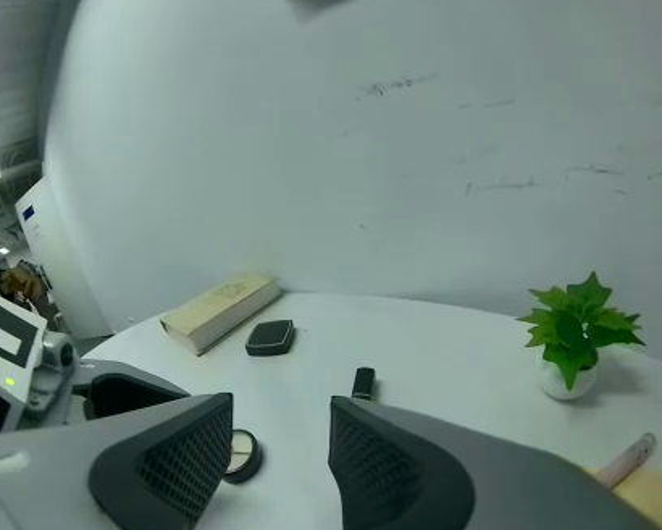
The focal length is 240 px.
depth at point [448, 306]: 358 mm
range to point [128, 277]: 1019 mm
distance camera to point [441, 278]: 369 mm
